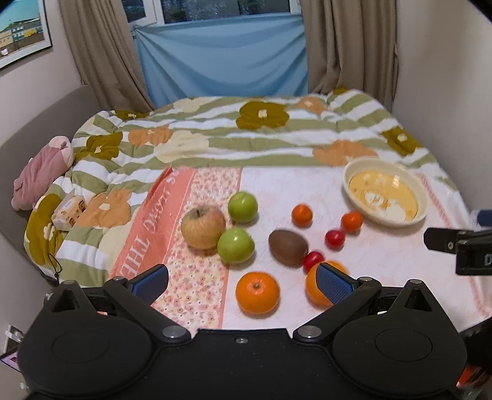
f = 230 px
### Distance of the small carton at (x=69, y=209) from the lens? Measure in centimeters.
66.3 centimeters.

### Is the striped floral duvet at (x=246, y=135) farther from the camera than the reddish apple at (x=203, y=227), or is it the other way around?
The striped floral duvet.

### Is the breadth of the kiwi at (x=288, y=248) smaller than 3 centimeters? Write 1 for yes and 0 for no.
0

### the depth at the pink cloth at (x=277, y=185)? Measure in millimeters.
473 millimeters.

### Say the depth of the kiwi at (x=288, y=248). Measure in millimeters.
328 millimeters.

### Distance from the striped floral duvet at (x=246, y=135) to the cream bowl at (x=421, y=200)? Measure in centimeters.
75.7 centimeters.

